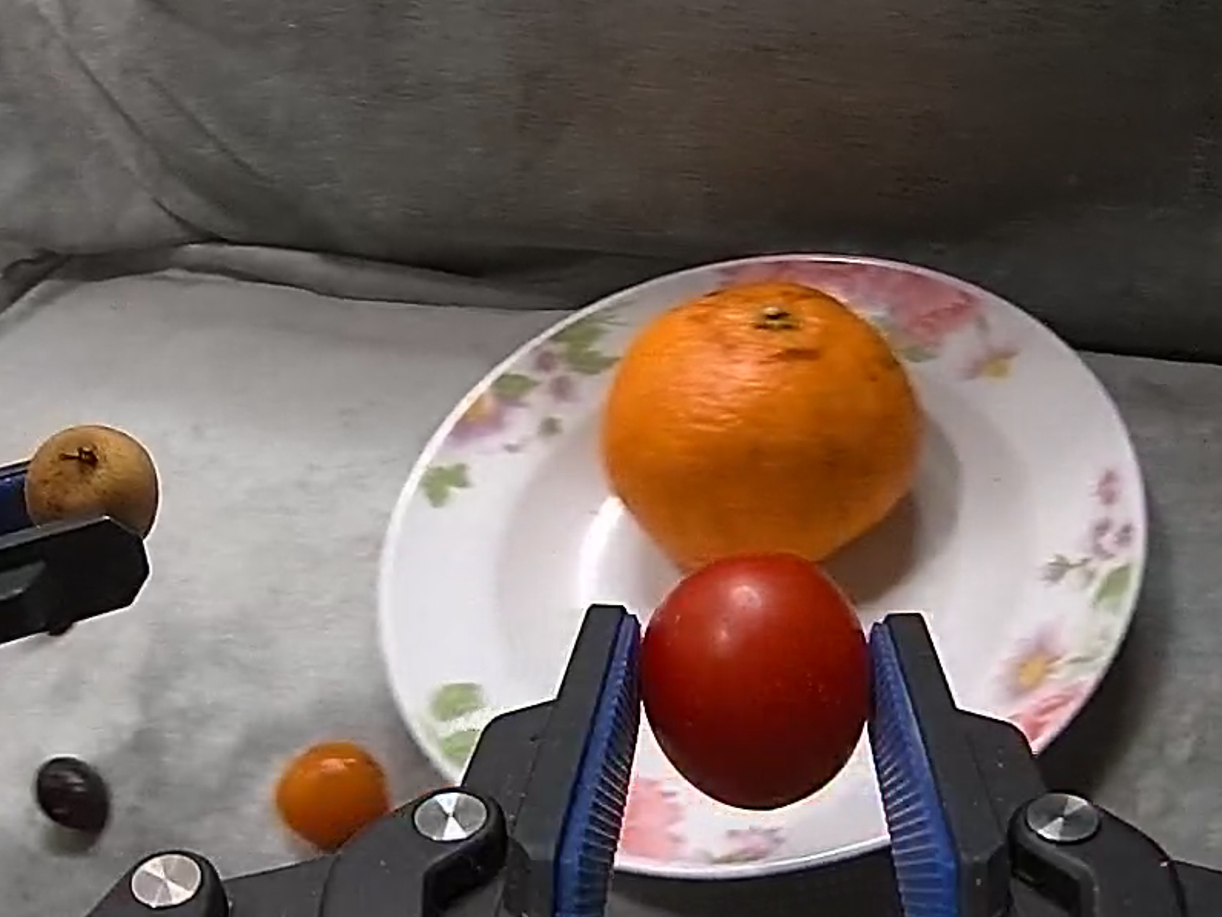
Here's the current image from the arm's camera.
[request] Would a person carrying the red tomato @ <757, 679> over to the flowered plate @ <1013, 541> have to move it toward the right or the left side of the photo?
[reply] Right
[request] Is the 50 millimetres opening of the gripper too small for the red tomato @ <757, 679>? True or false?
[reply] False
[request] Versus the red tomato @ <757, 679>, is the small orange @ <332, 790> further right or further left in the image?
[reply] Left
[request] If the robot picked up the small orange @ <332, 790>, would it need to carry it left or right to reach the long grey cushion @ <1210, 6>?
[reply] Right
[request] Direction check: does moving the large orange @ <757, 423> to the small orange @ <332, 790> mean going left or right in the image?
[reply] Left
[request] If the robot picked up the red tomato @ <757, 679> and set it down at the flowered plate @ <1013, 541>, would the object move farther from the camera or closer to the camera?
[reply] Farther
[request] In the photo, compared with the long grey cushion @ <1210, 6>, is the small orange @ <332, 790> down or up?
[reply] Down
